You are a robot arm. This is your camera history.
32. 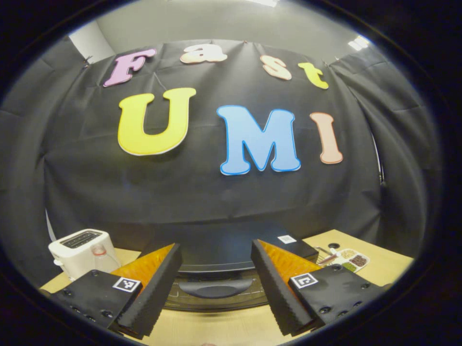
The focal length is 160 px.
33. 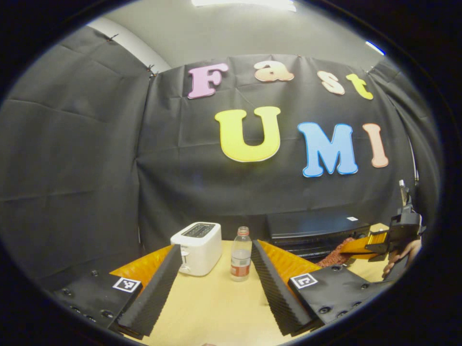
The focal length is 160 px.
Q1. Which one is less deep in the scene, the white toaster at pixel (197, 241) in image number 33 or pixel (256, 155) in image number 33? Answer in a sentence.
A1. The closer one is the white toaster at pixel (197, 241) in image number 33.

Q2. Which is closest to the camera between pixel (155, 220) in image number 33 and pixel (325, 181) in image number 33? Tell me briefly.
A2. Pixel (325, 181) in image number 33.

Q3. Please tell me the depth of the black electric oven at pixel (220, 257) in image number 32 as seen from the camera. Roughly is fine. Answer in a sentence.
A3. I'd say 243 mm.

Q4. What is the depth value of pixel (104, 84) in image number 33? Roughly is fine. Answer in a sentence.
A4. It's roughly 529 mm from the lens.

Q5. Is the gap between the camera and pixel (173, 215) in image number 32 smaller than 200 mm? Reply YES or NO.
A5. NO.

